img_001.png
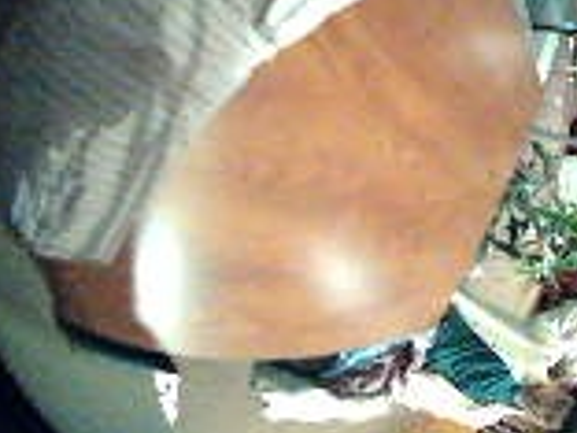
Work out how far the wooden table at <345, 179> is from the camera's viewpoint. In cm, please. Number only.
28.0
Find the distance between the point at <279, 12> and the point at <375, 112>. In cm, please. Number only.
13.8
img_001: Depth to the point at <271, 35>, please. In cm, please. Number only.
17.1
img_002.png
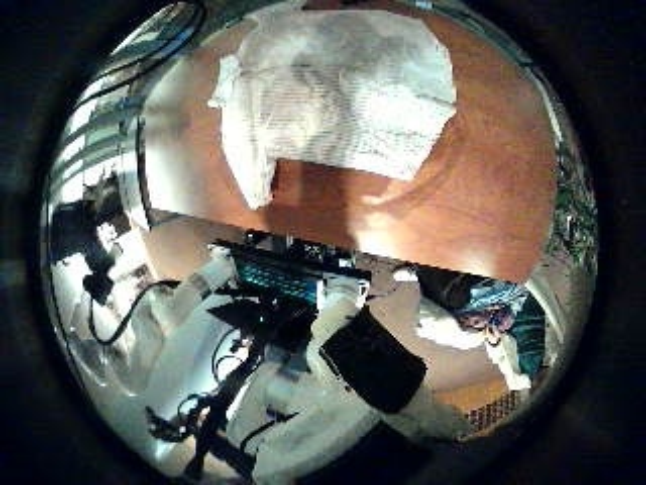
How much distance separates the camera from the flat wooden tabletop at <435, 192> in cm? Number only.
20.6
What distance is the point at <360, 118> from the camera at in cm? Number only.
18.7
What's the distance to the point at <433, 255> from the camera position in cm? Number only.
24.9
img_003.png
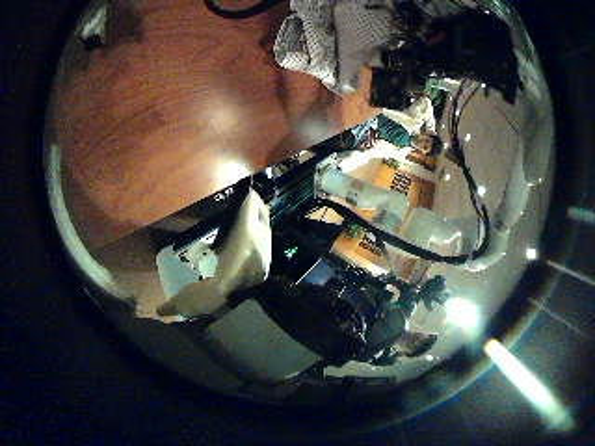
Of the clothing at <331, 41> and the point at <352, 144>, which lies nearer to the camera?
clothing at <331, 41>
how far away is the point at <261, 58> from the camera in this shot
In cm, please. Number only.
17.6
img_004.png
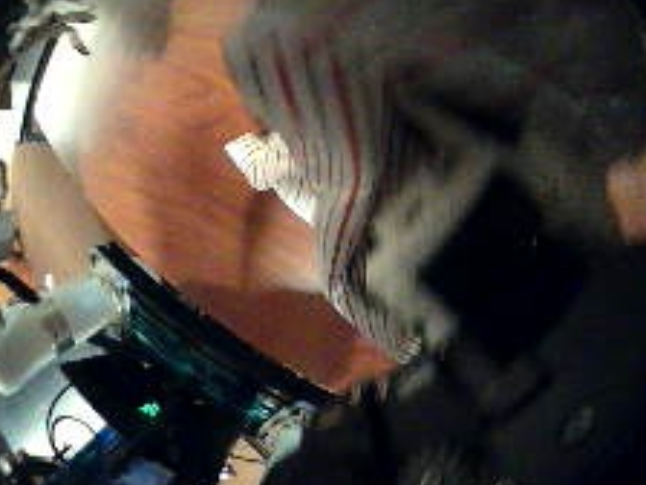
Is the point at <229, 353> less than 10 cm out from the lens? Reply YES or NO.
NO
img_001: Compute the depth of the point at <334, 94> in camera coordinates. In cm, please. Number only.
22.8
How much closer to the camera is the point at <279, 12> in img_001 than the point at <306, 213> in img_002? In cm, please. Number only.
13.5
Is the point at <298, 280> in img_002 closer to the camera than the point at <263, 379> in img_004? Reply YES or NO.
NO
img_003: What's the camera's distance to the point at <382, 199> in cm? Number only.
38.5
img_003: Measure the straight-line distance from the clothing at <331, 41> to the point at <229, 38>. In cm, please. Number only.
16.8
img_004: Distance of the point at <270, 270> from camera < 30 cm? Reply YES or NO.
YES
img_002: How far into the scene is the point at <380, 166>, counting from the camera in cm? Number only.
20.9
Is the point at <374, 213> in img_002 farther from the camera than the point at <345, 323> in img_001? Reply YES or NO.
NO
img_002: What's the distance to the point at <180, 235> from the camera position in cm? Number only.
176.4
